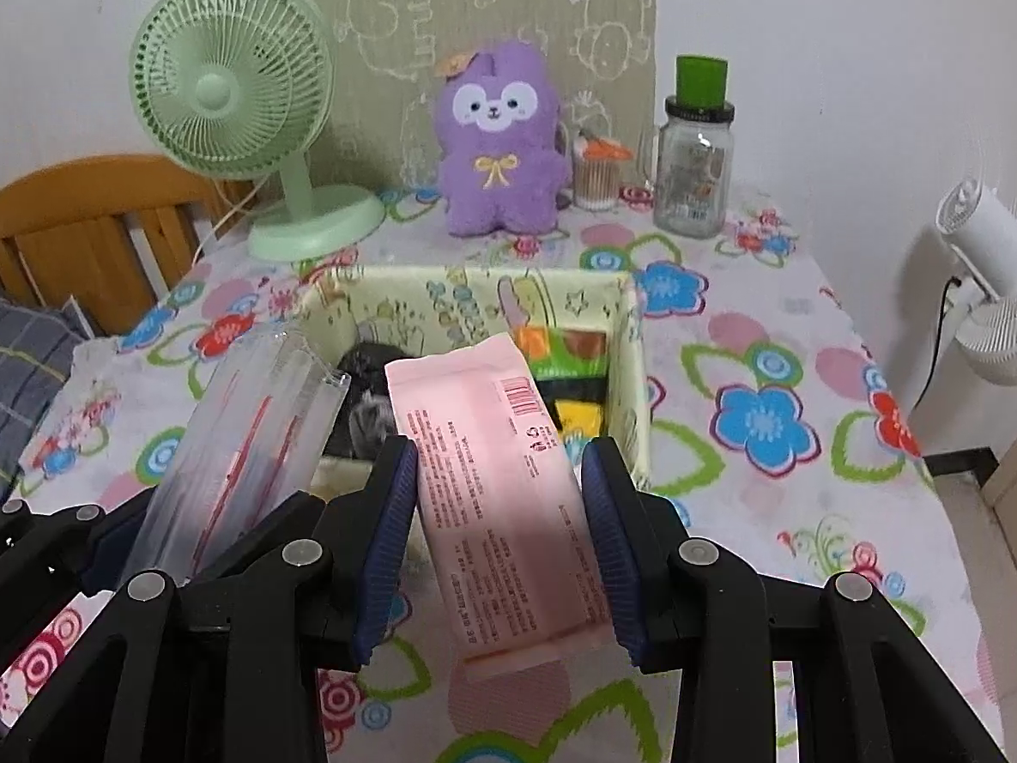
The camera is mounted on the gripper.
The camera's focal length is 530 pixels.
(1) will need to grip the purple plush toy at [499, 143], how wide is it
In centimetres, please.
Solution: 12.5 centimetres
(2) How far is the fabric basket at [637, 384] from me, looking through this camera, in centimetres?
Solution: 23.0 centimetres
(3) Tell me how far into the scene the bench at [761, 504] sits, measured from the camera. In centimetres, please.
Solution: 27.4 centimetres
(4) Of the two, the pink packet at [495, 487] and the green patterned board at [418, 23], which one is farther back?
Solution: The green patterned board
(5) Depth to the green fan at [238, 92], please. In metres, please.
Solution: 0.400 metres
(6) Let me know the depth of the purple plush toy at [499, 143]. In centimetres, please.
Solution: 52.2 centimetres
